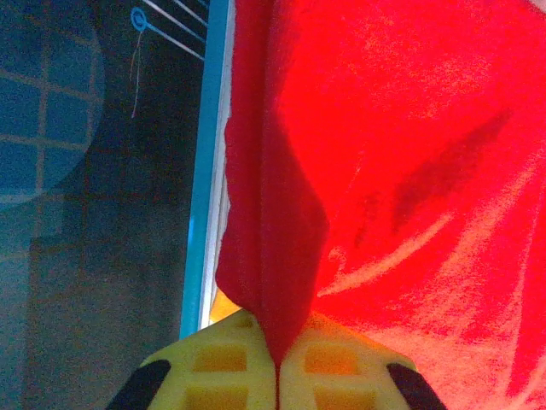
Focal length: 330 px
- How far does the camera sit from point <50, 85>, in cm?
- About 22 centimetres
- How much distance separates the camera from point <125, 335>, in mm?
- About 312 millimetres
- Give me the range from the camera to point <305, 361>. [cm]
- About 7 centimetres
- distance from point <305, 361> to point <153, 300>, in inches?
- About 12 inches
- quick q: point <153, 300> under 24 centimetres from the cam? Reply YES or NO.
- NO
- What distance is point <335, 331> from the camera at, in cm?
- About 7 centimetres
